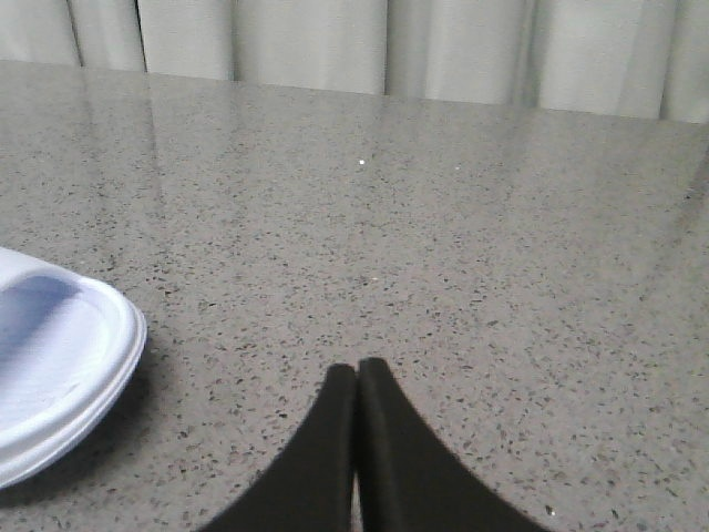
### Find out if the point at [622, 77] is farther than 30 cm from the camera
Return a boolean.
true

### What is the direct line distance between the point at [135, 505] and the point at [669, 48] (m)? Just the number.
0.612

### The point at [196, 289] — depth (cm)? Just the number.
26.1

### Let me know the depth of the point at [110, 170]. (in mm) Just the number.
374

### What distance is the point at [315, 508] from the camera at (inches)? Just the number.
2.6

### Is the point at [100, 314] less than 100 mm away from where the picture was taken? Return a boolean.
false

